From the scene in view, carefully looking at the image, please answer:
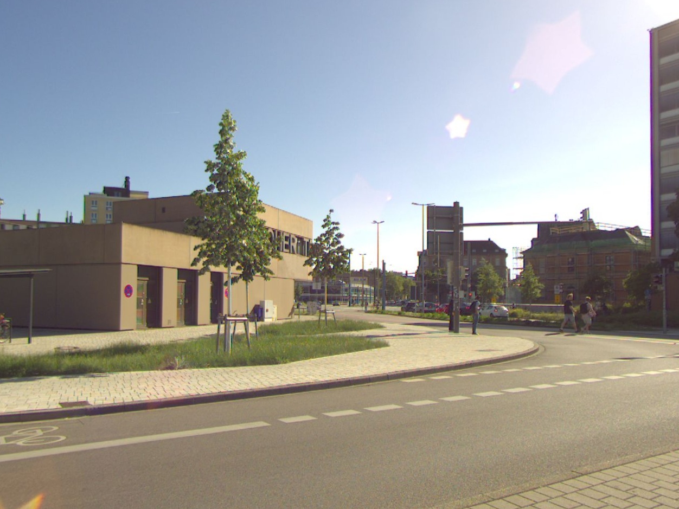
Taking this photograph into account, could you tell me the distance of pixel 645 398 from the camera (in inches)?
308

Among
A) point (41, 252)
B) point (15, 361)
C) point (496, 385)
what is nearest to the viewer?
point (496, 385)

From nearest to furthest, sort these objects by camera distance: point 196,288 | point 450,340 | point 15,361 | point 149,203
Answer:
point 15,361 → point 450,340 → point 196,288 → point 149,203

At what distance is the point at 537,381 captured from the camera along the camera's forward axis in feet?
31.1

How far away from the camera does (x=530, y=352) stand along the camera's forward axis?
15.0 meters

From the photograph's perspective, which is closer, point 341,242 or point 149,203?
point 341,242

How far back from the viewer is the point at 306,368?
412 inches

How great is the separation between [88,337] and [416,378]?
537 inches

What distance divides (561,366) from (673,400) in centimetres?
362

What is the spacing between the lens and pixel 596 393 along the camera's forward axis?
8330 millimetres

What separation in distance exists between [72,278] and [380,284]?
56628mm

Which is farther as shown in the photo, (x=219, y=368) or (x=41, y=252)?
(x=41, y=252)

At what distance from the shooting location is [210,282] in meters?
30.0

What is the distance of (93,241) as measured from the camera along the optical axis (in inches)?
902

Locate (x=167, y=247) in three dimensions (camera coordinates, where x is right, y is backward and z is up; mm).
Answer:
(-8456, -25654, 346)

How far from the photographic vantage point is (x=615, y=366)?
37.9ft

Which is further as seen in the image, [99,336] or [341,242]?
[341,242]

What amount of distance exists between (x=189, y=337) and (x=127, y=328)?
4.59 metres

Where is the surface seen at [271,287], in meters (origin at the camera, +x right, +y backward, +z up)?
(-4.71, -36.49, -2.17)

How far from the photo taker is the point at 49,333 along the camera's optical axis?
19.5m

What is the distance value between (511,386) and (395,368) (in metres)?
2.35

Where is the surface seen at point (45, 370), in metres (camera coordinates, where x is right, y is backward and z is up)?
(-5.93, -10.19, -2.24)

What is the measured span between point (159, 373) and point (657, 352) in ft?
42.8
